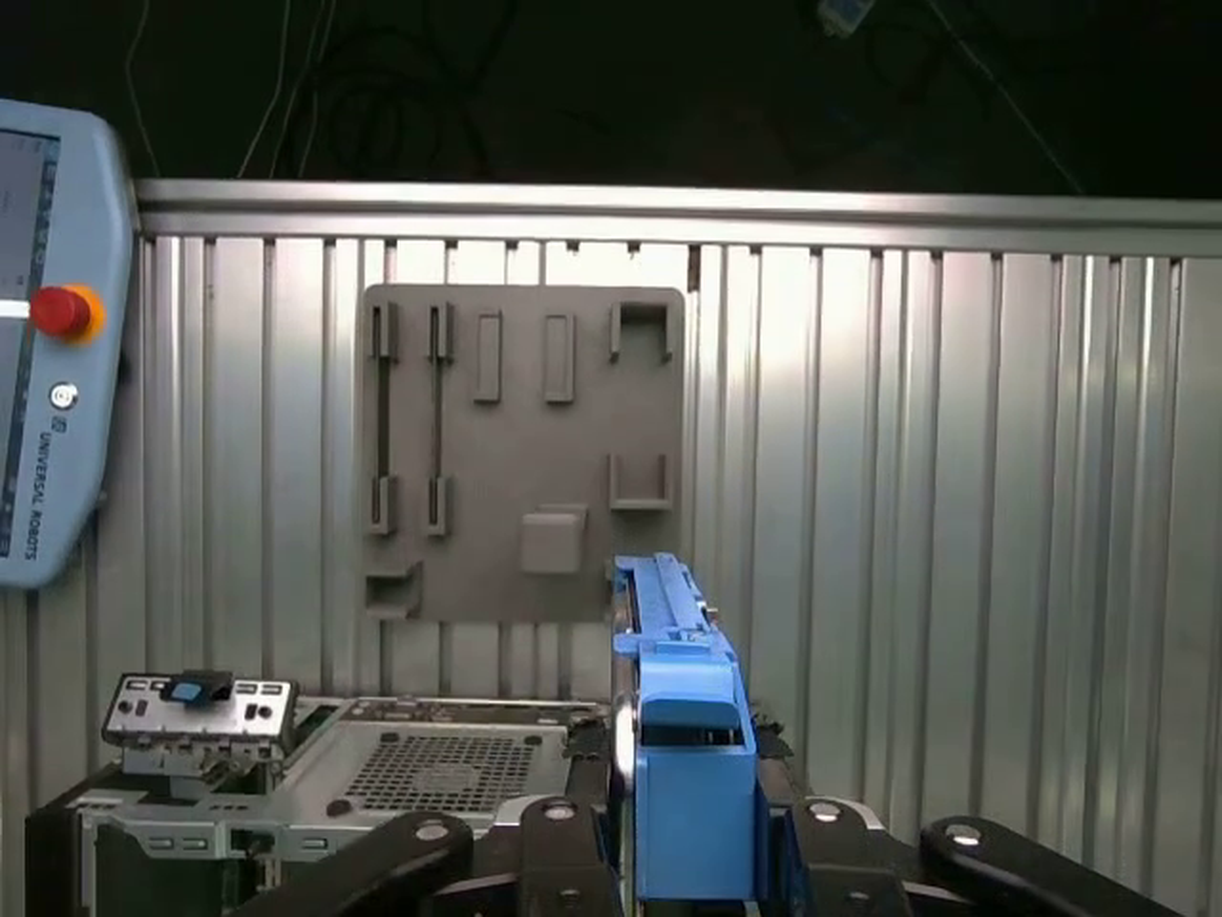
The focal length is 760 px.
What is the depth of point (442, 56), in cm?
130.2
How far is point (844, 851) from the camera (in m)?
0.10
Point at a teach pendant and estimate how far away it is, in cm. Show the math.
Location: (46, 346)
Opposite edges: (67, 109), (67, 556)
Size in pixels = 556 - 109 = 447 px
Actual size ≈ 27.3 cm
Depth = focal length × actual size / size in pixels = 760 × 27.3 / 447 = 46.4 cm
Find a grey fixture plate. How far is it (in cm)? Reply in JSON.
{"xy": [520, 447], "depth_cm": 48.8}
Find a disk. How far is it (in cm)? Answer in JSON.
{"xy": [680, 734], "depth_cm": 13.5}
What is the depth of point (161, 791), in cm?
35.9
